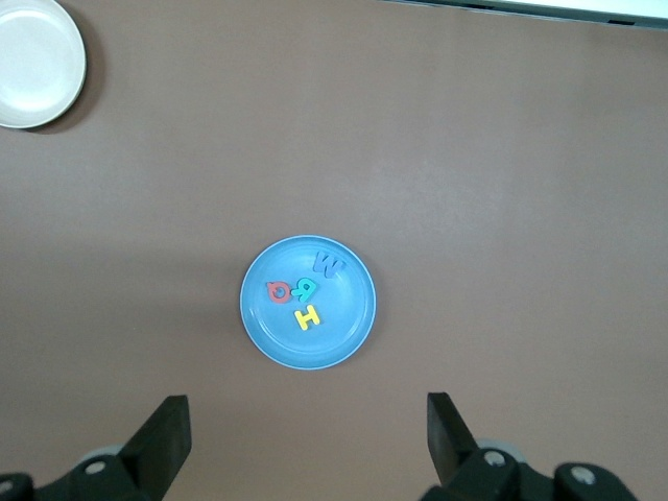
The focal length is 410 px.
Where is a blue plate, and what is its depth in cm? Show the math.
Position in the image: (350, 329)
Edges: (240, 302), (375, 302)
Size in pixels = 375 − 240 = 135 px
Physical size ≈ 19.7 cm
Distance from the camera = focal length × physical size ÷ size in pixels = 410 × 19.7 ÷ 135 = 59.8 cm
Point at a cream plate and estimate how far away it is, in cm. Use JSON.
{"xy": [32, 63], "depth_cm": 60.1}
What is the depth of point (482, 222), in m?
0.600
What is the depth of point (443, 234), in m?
0.602
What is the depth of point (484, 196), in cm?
59.8
